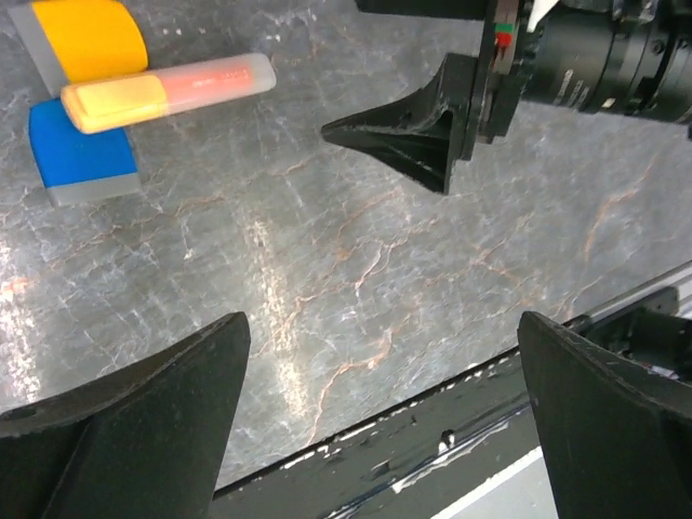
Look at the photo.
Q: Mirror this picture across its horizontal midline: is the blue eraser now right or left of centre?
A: Left
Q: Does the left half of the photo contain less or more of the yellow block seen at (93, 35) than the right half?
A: More
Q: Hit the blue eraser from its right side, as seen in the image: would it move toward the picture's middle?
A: No
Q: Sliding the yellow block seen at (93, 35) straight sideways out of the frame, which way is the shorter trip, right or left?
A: Left
